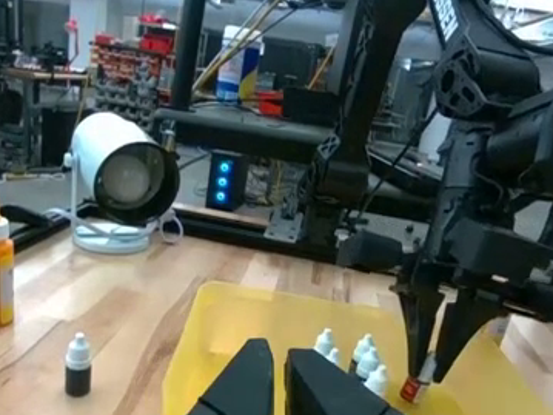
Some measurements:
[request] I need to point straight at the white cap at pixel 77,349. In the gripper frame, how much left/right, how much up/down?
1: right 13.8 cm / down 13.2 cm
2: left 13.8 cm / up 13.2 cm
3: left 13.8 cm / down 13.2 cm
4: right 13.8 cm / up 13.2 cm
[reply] 3
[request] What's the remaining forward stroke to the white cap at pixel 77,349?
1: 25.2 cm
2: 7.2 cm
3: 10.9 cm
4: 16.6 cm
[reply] 1
